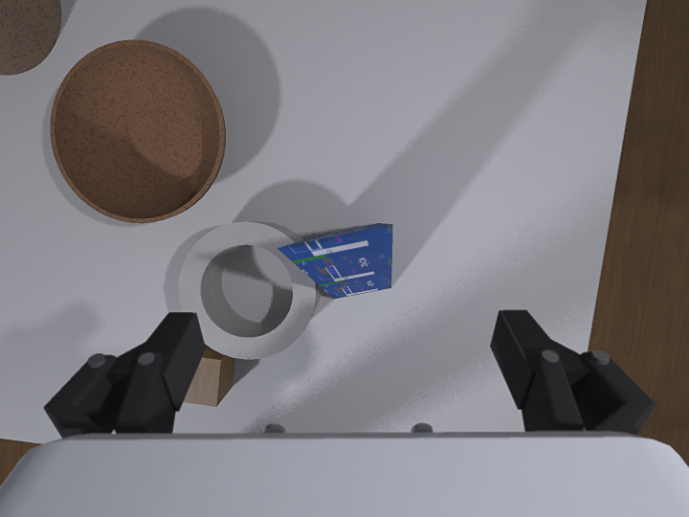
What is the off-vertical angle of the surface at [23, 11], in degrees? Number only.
5

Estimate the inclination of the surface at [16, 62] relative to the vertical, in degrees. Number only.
8

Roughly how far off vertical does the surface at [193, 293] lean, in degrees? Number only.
90

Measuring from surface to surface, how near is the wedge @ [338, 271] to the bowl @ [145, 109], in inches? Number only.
3.6

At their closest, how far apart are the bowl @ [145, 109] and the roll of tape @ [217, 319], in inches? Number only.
1.0

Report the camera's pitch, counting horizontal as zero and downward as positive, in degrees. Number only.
84

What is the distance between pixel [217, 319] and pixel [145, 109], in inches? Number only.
7.8

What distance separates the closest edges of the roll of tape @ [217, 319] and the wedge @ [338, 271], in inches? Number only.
0.3

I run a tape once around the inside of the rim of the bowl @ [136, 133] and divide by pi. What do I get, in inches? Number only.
5.2

